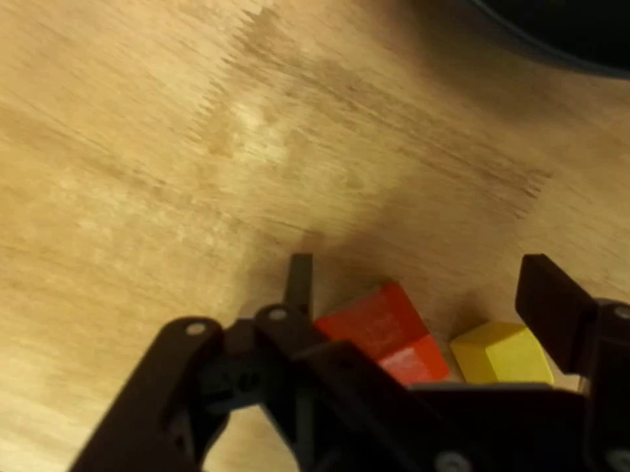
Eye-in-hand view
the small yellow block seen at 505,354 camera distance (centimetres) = 18
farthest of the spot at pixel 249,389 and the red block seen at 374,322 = red block seen at 374,322
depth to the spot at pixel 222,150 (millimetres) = 192
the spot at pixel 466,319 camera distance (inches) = 8
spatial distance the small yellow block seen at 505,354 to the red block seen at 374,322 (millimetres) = 53
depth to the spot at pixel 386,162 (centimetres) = 19
